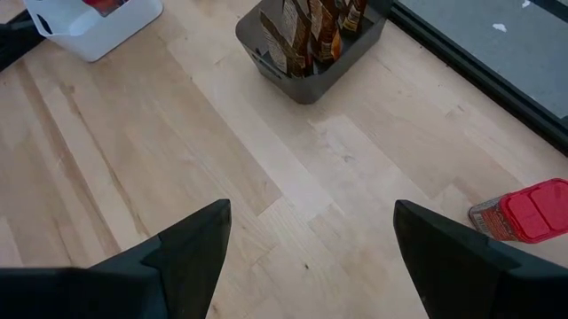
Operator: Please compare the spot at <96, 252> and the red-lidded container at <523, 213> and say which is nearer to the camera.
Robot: red-lidded container at <523, 213>
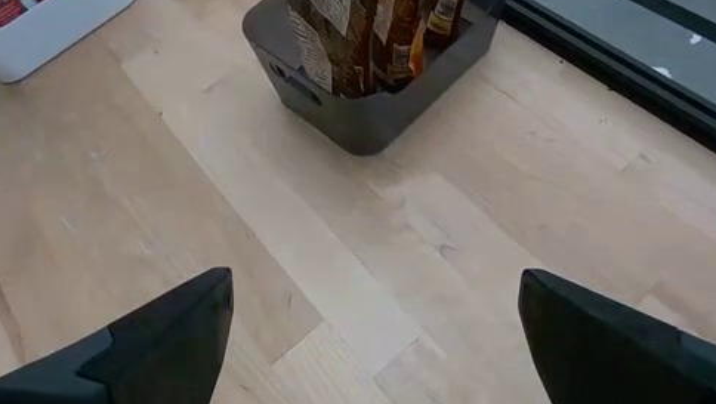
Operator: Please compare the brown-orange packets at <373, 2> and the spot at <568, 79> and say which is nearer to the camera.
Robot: brown-orange packets at <373, 2>
